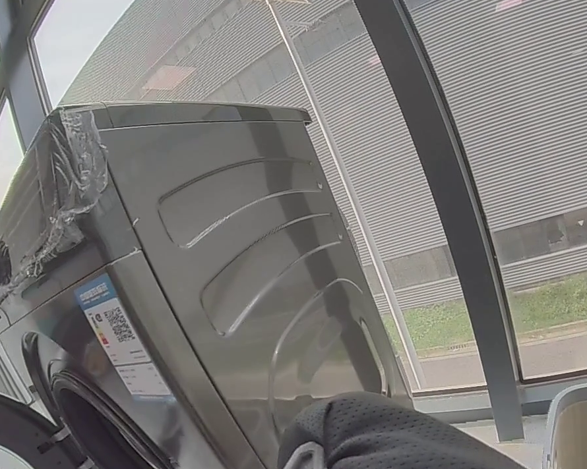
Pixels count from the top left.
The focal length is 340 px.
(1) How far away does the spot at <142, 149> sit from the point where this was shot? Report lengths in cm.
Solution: Somewhere near 27.6 centimetres.
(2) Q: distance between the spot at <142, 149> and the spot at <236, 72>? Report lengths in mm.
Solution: 713 millimetres or so.
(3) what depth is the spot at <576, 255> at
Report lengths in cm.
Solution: The spot at <576, 255> sits about 61.4 centimetres away.
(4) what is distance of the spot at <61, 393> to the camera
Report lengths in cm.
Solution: Around 44.7 centimetres.
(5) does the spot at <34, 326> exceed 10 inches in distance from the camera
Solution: Yes
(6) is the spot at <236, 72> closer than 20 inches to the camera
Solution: No
